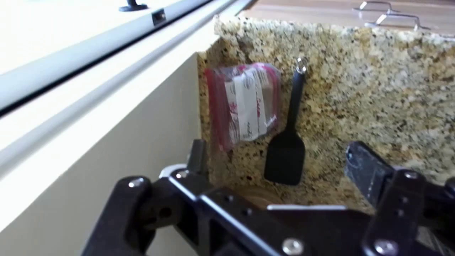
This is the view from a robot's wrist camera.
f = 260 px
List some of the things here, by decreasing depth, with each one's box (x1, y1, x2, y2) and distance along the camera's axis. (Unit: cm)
black spatula: [264, 58, 306, 185], 68.7 cm
clear plastic bag: [205, 63, 281, 151], 54.4 cm

